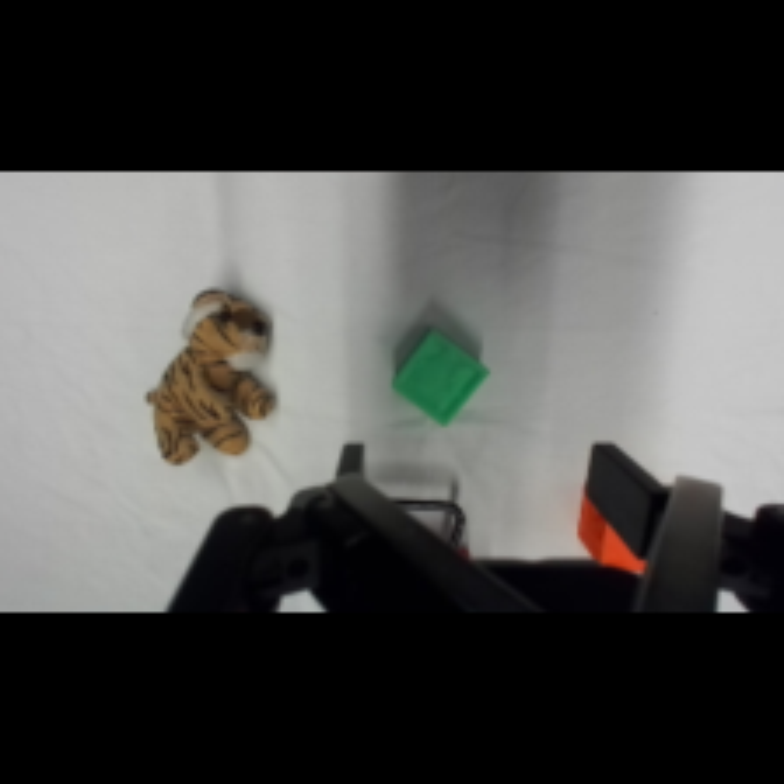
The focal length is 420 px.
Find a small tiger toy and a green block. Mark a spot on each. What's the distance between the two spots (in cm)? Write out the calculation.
Small tiger toy: at (211, 393), depth ≈ 32.7 cm
Green block: at (439, 376), depth ≈ 34.8 cm
Difference across the image ≈ 17.8 cm
Depth difference = 34.8 - 32.7 = 2.1 cm
Distance = sqrt(difference across the image^2 + depth difference^2) = sqrt(17.8^2 + 2.1^2) = 17.9 cm
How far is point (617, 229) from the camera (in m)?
0.35
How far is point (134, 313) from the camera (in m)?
0.38
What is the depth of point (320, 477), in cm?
40.9
